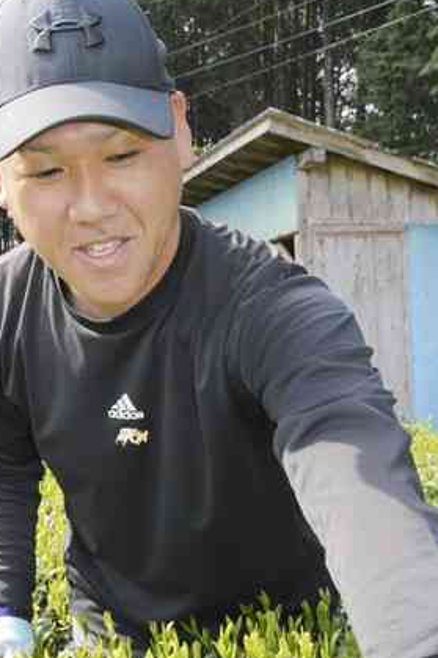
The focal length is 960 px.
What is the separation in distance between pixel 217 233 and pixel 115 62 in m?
0.54

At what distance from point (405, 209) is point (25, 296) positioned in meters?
11.3

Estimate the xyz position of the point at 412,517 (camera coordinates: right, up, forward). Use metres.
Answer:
(0.32, -0.32, 1.59)

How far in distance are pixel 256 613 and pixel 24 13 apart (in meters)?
1.58

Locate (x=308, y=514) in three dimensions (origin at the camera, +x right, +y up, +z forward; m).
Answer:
(0.17, -0.34, 1.75)

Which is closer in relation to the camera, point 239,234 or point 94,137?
point 94,137

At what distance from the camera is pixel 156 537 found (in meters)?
2.44

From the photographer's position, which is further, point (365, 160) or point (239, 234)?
point (365, 160)

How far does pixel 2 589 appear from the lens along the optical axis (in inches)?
109

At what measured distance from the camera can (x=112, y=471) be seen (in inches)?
96.8

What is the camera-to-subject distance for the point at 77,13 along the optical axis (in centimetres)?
224

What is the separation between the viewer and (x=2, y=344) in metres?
2.68

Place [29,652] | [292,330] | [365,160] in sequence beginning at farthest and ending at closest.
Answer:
[365,160]
[29,652]
[292,330]

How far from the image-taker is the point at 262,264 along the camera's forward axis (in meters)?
2.33

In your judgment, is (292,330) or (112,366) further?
(112,366)

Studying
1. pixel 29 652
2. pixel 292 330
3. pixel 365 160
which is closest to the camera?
pixel 292 330

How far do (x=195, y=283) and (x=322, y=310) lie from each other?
0.42m

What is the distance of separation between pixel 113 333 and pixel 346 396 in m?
0.77

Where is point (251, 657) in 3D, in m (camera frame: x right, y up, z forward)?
(0.07, -0.74, 2.09)

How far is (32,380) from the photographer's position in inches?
103

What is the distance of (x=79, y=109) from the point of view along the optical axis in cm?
208

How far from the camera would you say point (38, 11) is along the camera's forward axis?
2258 millimetres

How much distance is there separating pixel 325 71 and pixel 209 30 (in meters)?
4.80
